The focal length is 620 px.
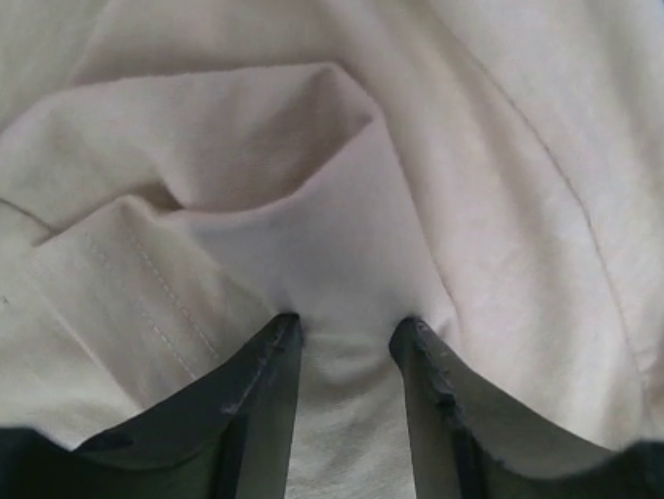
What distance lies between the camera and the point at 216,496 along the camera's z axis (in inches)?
3.02

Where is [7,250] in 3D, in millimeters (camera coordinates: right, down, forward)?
(-72, 0, 139)

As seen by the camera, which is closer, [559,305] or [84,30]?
[84,30]

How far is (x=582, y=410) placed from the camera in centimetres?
16.4

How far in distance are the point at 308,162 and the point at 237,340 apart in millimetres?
46

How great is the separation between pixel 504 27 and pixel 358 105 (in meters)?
0.035

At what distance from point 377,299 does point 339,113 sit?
0.043 m

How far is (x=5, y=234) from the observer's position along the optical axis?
137 mm

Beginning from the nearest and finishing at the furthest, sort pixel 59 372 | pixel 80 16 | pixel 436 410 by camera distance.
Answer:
pixel 436 410 < pixel 80 16 < pixel 59 372

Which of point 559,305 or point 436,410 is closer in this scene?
point 436,410

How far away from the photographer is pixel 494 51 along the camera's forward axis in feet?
0.435

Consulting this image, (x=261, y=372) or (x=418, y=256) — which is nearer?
(x=261, y=372)

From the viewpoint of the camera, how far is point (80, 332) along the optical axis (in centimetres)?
14.3

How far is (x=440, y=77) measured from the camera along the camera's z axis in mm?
135

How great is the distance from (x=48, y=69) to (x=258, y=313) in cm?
6.9

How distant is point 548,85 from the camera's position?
136mm

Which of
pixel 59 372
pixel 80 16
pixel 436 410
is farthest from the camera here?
pixel 59 372

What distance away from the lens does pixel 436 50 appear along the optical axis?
133mm

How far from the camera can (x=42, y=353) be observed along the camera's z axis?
5.72 inches

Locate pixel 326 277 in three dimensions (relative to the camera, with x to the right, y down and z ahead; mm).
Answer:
(-1, 6, 142)

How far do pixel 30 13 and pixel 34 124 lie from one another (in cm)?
2.2

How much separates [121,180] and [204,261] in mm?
25

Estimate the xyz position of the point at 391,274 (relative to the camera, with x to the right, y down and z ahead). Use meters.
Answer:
(0.014, 0.006, 0.143)
